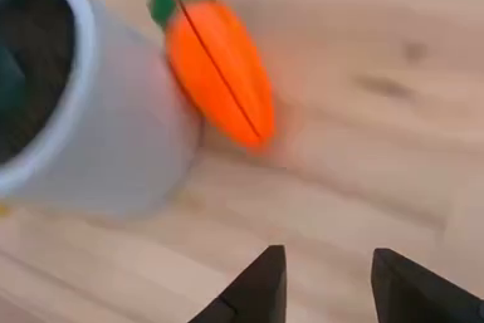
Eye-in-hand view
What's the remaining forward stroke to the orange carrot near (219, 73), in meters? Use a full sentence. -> Measured along the approach axis, the fingertips are short of the orange carrot near (219, 73) by 0.079 meters.
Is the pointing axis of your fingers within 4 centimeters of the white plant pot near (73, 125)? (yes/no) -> No
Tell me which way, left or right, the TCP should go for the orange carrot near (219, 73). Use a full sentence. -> To grasp the orange carrot near (219, 73), the jaws have to slide left.
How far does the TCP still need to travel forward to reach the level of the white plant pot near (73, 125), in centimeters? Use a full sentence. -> Looking down the gripper's axis, the fingertips are behind the white plant pot near (73, 125) by 4.3 centimeters.
